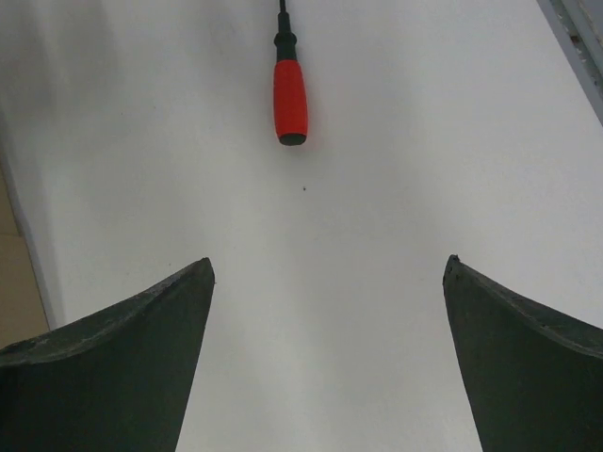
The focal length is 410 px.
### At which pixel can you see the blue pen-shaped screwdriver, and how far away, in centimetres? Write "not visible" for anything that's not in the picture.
not visible

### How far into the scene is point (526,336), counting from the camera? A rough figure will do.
About 8 cm

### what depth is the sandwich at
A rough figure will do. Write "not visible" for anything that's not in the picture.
not visible

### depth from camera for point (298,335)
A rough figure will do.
About 28 cm

